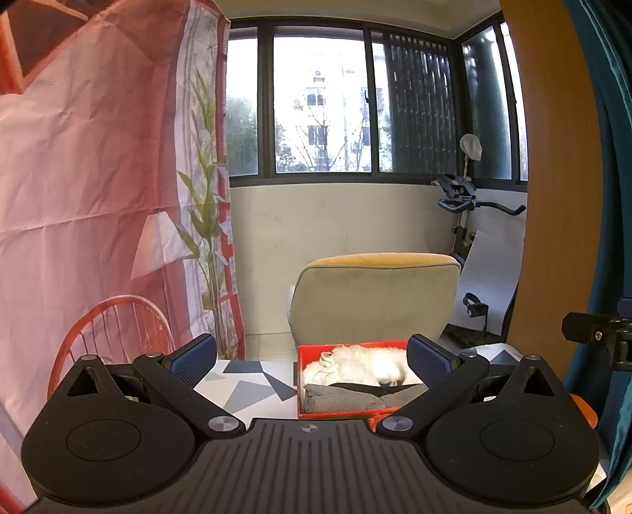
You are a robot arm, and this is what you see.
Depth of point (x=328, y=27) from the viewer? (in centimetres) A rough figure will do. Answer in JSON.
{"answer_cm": 170}
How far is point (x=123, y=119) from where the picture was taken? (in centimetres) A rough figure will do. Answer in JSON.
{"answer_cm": 43}
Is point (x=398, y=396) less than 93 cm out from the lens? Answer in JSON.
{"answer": true}
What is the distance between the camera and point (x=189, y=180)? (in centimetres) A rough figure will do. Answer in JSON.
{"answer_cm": 74}
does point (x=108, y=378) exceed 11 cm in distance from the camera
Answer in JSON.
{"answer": false}
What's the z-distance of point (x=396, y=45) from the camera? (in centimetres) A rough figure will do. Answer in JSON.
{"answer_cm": 179}
